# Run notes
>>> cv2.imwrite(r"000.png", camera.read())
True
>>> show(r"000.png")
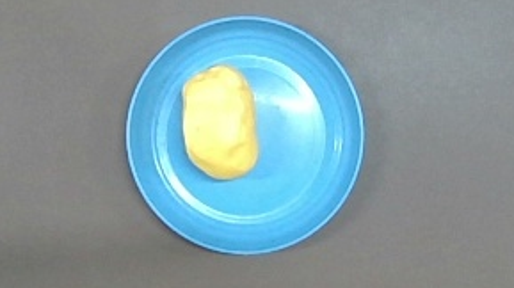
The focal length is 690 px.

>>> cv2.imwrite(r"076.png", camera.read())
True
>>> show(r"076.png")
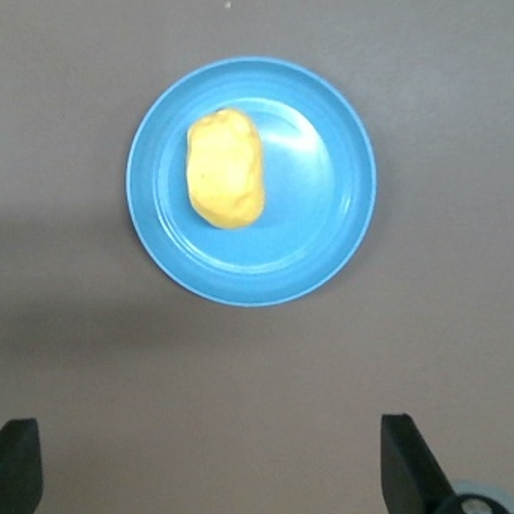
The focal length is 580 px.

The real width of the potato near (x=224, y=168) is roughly 6 centimetres.
